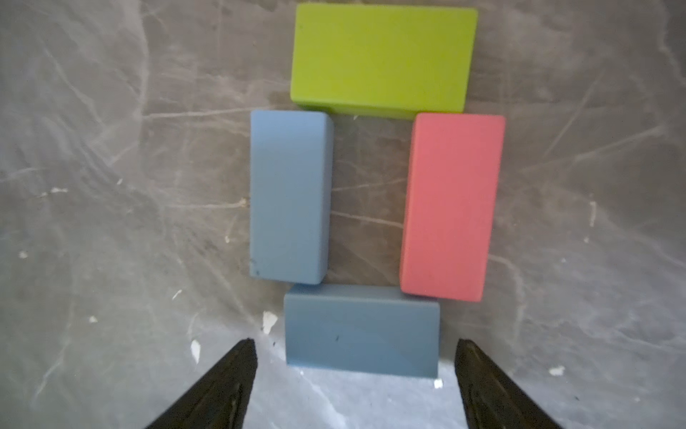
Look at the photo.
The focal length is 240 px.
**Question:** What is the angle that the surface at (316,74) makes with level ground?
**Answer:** 2 deg

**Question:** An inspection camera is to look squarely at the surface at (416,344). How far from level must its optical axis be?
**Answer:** 88 deg

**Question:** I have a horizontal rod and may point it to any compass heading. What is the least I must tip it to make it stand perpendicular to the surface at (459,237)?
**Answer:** 89 deg

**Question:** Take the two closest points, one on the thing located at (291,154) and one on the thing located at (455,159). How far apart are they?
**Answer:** 3 cm

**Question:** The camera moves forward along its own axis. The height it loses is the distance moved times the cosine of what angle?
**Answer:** 11 deg

